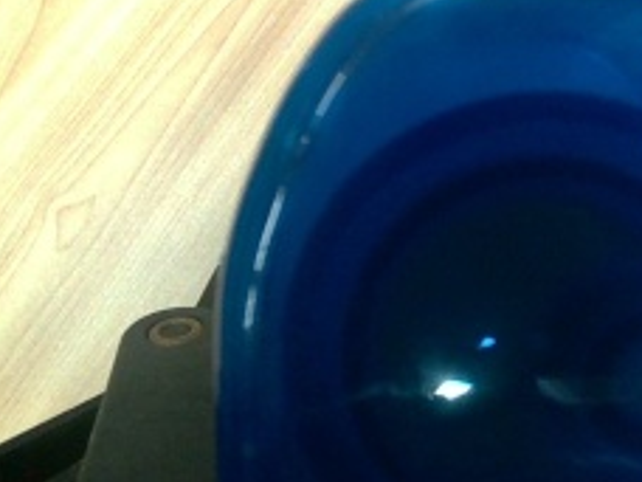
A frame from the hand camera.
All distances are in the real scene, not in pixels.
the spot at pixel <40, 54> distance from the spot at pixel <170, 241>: 3.2 in
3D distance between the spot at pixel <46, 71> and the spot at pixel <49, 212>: 1.9 in
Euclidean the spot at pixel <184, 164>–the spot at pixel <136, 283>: 1.7 in
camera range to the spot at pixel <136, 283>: 8.3 in
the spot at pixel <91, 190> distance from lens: 8.4 in
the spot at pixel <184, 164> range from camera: 8.2 in
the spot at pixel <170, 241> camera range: 8.3 in
